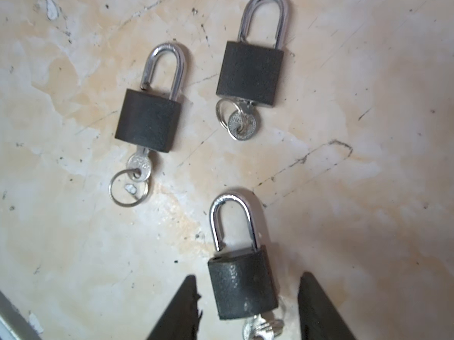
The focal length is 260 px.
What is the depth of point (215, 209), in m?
0.145
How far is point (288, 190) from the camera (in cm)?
14.0
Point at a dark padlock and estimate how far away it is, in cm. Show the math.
Position in the image: (252, 64)
Edges: (229, 41), (283, 52)
Span in the image = √((283 − 229)² + (52 − 41)²) = 55 px
Real span ≈ 2.9 cm
Distance = focal length × real span / span in the image = 260 × 2.9 / 55 = 13.7 cm
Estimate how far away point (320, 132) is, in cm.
13.9
